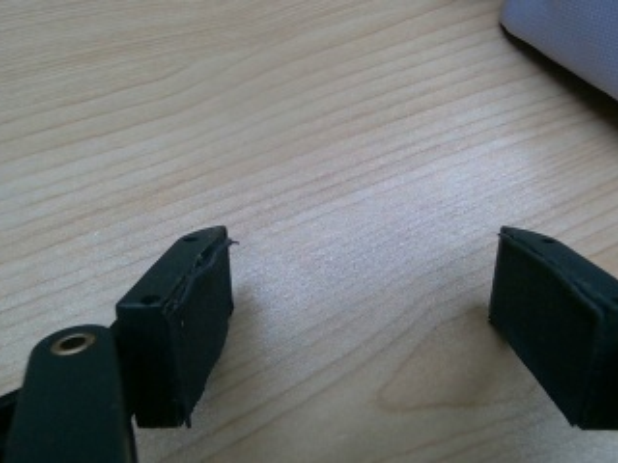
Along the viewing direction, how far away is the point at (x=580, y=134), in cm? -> 13.4 centimeters.
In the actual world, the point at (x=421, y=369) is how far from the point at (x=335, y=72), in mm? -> 106 millimeters.
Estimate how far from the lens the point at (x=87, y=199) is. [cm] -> 12.7 centimeters.
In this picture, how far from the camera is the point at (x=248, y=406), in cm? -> 9.7 centimeters.
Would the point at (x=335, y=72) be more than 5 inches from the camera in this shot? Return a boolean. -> True
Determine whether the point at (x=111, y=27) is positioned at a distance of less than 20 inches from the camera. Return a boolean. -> True
